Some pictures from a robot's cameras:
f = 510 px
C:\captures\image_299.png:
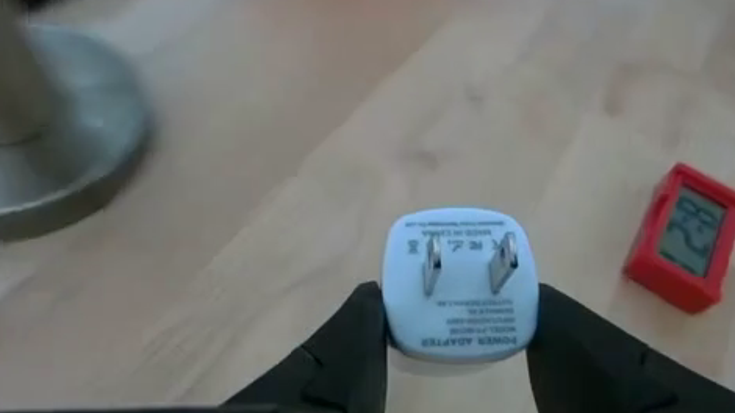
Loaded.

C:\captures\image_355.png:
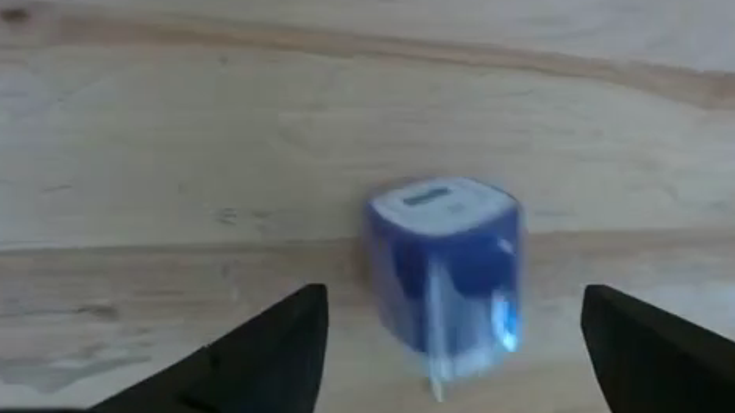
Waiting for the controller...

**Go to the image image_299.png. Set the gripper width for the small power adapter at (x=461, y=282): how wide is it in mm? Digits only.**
29

